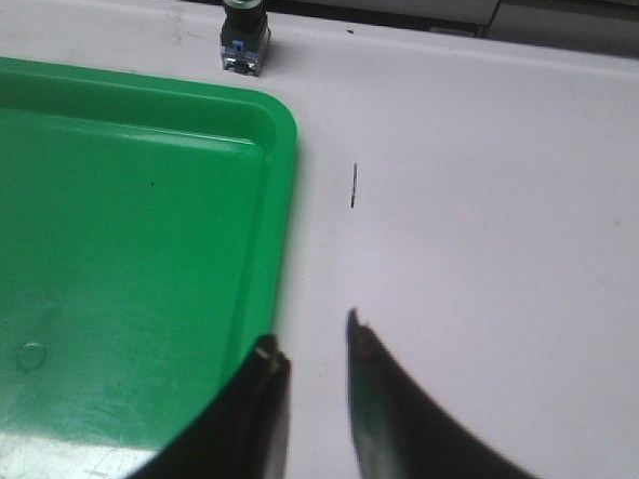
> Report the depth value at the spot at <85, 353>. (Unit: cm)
30.3 centimetres from the camera.
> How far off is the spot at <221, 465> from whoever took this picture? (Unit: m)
0.067 metres.
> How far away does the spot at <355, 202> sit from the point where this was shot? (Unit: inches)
It's 14.6 inches away.
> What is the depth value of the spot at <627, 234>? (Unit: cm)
Maybe 38.1 centimetres.
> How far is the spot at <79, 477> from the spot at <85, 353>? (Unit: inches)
Looks like 2.5 inches.
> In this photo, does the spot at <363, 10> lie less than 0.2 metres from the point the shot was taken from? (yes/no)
no
